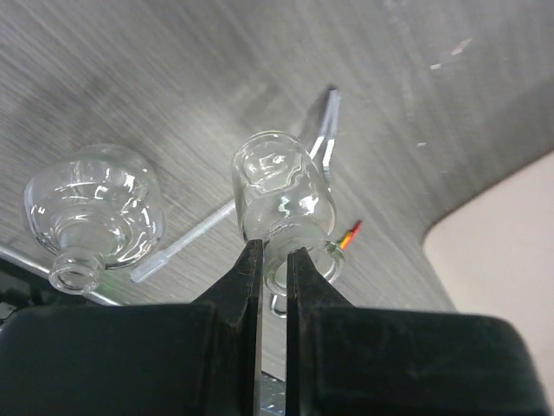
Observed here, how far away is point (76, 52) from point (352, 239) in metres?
0.241

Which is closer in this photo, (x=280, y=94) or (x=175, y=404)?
(x=175, y=404)

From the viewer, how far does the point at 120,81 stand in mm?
194

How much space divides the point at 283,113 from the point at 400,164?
0.102 metres

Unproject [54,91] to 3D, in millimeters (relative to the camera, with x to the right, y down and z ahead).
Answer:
(-128, -68, 192)

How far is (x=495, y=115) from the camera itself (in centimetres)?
24.3

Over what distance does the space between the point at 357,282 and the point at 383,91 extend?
19.2 centimetres

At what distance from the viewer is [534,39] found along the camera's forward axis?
213mm

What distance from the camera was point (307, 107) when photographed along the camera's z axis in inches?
8.67

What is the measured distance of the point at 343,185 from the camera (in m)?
0.263

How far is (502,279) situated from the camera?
23.2 centimetres

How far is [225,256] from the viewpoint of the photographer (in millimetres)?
292

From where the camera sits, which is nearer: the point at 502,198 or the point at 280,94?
the point at 280,94

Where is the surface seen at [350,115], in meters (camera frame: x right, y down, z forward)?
(0.049, -0.063, 0.228)

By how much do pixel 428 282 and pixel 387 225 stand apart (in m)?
0.109

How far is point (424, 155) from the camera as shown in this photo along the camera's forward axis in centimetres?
25.7

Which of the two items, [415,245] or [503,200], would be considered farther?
[415,245]

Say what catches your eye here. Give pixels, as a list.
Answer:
- small clear glass flask (281, 186)
